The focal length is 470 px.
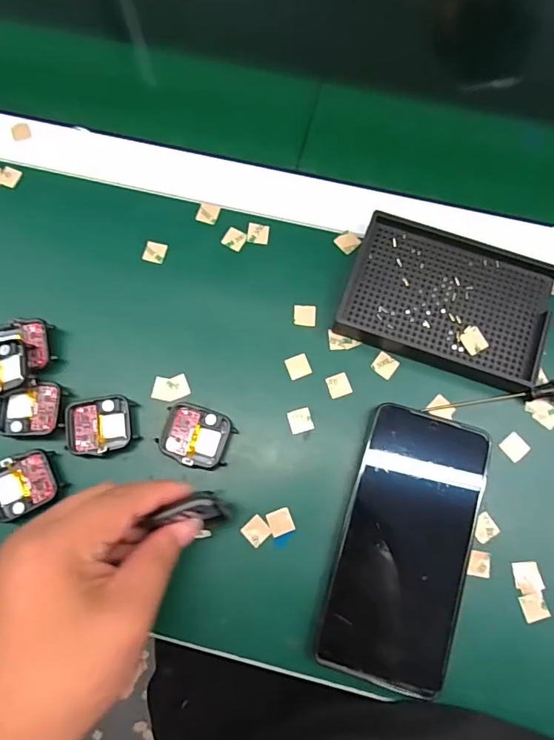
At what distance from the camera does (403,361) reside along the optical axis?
13.24 inches

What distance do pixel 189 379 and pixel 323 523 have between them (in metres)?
0.134

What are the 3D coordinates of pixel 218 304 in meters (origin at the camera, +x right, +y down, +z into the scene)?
(-0.043, -0.048, 0.349)

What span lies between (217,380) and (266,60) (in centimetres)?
74.2

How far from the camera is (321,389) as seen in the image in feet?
1.088

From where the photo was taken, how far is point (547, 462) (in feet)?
1.044

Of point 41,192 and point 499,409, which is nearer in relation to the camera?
point 499,409

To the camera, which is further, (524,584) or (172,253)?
(172,253)

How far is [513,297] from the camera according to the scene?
0.333 meters

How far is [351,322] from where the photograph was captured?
0.330 m

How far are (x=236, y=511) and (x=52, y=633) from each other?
0.130 m

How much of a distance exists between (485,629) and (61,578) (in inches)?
9.68

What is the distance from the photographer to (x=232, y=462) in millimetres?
322

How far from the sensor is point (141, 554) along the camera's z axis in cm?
24.8

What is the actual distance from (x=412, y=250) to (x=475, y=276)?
4.8cm

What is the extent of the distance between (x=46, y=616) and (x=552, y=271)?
36.1cm

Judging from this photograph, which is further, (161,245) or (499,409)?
(161,245)

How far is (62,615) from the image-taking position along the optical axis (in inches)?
8.22

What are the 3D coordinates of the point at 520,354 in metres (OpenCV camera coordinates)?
(0.166, -0.010, 0.323)

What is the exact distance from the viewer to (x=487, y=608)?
11.58 inches

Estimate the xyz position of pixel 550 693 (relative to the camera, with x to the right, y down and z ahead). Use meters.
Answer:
(0.164, 0.193, 0.283)
